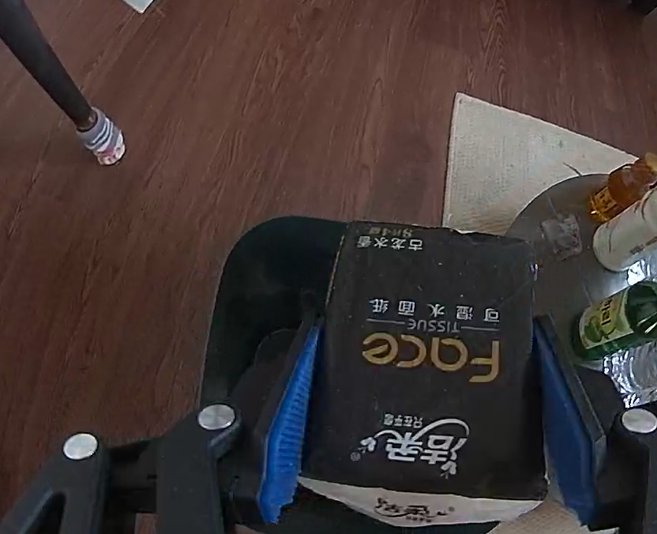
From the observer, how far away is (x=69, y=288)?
0.578 meters

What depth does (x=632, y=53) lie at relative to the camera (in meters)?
0.911

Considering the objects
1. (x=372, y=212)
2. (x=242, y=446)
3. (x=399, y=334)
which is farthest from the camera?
(x=372, y=212)

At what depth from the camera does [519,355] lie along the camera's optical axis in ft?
0.330

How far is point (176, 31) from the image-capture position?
2.415ft

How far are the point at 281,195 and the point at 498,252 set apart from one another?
0.563m

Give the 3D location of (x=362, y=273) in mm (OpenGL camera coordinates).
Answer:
(9, -2, -122)

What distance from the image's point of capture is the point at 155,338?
576mm

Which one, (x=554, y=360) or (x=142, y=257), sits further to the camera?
(x=142, y=257)

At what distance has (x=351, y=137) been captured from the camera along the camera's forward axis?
0.710 m

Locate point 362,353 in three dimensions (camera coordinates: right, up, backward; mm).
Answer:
(7, -20, -110)

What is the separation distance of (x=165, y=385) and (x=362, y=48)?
24.27 inches

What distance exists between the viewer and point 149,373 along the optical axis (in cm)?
56.1

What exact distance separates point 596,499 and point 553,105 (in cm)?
89.3

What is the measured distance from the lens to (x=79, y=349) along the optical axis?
0.554 m

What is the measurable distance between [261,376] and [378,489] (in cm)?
3.3

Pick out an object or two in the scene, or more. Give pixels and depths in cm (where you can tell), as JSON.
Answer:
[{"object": "dark bin", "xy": [257, 280]}, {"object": "black tissue pack", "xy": [430, 351], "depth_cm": 10.7}]

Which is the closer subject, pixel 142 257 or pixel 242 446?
pixel 242 446
